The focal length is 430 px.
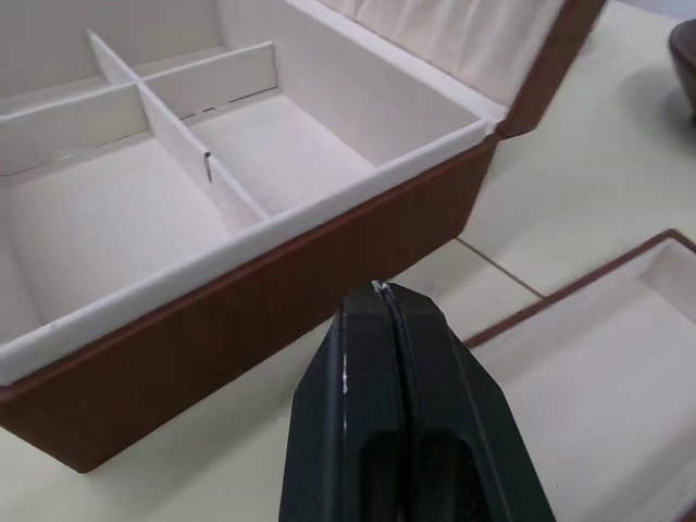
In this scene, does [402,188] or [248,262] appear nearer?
[248,262]

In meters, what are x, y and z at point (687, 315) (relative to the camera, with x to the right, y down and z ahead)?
(0.147, 0.023, 0.181)

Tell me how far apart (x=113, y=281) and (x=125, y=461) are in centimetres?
6.6

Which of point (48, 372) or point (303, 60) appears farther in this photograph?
point (303, 60)

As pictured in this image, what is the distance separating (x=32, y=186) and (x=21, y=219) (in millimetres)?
22

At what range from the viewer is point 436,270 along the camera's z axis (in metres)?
0.188

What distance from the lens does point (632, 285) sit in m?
0.189

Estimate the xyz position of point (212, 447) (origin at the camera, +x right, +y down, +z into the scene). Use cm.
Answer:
(-4.3, 5.9, 13.5)

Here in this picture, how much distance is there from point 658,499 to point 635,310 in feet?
0.252

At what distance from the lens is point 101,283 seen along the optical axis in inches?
6.29

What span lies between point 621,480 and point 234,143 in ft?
0.717

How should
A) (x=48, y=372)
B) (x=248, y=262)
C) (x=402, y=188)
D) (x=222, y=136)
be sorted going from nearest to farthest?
(x=48, y=372) → (x=248, y=262) → (x=402, y=188) → (x=222, y=136)

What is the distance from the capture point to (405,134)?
197 millimetres

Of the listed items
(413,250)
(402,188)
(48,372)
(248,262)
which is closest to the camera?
(48,372)

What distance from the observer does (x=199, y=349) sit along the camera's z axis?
118 millimetres

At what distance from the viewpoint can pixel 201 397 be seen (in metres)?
0.138

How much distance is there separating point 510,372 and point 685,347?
0.080m

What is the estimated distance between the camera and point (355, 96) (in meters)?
0.210

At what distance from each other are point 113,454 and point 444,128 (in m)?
0.167

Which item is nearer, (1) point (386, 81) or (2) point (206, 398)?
(2) point (206, 398)

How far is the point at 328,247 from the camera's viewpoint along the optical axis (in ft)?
0.425

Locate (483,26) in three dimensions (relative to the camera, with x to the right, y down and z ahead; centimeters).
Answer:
(5.5, -9.6, 17.0)

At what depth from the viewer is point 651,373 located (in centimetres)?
16.3
